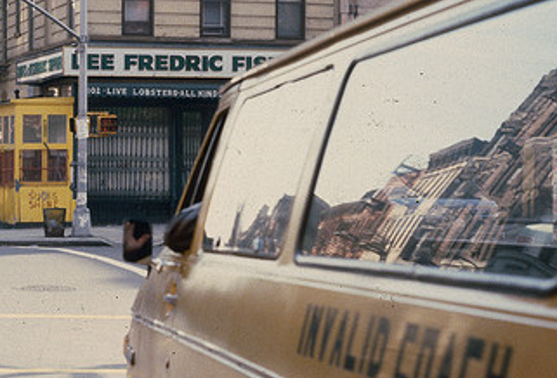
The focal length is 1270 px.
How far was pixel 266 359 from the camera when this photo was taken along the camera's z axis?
11.2 feet

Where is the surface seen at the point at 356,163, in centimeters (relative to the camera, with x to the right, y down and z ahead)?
(21, -7, 342)

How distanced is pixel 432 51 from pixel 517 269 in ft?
1.79

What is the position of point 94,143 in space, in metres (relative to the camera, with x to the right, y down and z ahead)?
(-5.80, -1.45, 39.75)

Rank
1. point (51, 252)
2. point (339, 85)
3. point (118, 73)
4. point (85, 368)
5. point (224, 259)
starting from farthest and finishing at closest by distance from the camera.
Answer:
point (118, 73), point (51, 252), point (85, 368), point (224, 259), point (339, 85)

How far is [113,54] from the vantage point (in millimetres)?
38115

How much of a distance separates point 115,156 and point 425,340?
37.7 meters

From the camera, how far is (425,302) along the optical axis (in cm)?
259

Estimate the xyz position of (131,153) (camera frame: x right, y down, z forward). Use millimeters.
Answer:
(-4669, -1123, 39940)

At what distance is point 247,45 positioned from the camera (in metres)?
39.1

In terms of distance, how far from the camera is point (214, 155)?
5.28m

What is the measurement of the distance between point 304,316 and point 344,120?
0.57 metres

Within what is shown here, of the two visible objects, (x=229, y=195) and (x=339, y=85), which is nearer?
(x=339, y=85)

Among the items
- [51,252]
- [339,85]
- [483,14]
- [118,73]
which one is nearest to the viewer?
[483,14]

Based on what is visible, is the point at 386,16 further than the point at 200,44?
No

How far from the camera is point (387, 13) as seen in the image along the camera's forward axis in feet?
10.4

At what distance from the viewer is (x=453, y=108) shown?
10.1 feet

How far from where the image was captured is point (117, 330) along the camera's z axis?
14.7 meters

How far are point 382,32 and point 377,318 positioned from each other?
2.71ft

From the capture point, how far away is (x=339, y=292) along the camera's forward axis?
3040mm

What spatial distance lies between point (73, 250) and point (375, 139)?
26.2 meters

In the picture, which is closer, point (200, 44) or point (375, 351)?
point (375, 351)

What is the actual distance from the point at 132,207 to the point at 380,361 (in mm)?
37652
